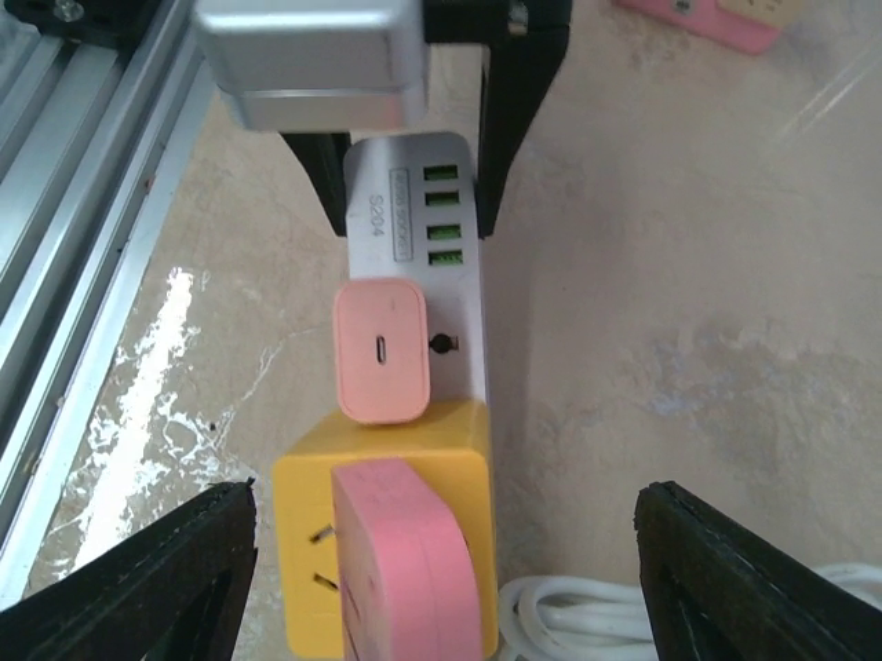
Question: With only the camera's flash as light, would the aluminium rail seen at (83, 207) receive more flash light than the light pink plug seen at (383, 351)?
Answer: no

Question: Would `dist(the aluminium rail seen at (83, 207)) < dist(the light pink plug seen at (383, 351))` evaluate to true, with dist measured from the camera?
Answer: no

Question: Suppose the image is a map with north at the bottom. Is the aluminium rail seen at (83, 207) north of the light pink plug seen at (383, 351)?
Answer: no

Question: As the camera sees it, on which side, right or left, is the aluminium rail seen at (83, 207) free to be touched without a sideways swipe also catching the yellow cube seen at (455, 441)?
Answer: left

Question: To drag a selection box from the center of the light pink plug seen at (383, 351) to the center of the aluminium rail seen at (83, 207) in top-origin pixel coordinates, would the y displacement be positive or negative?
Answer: negative

